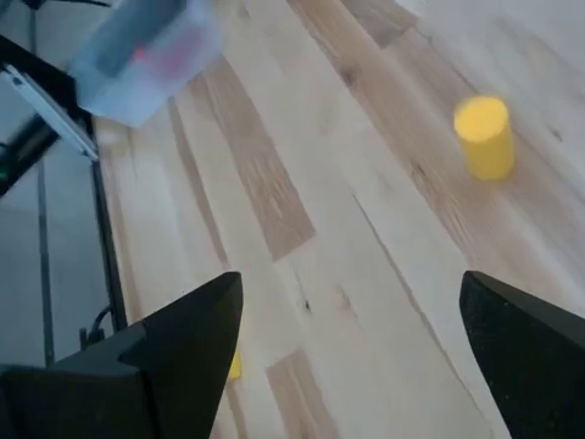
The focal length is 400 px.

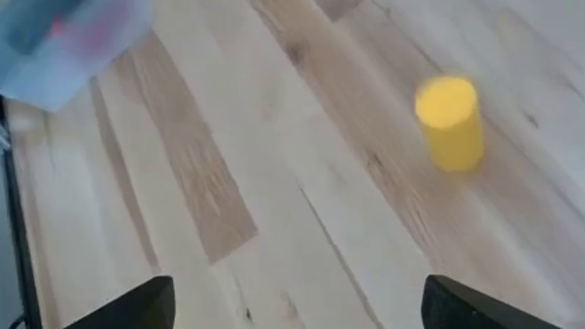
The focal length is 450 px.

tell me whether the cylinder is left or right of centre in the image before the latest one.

Right

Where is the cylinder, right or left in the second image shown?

Right

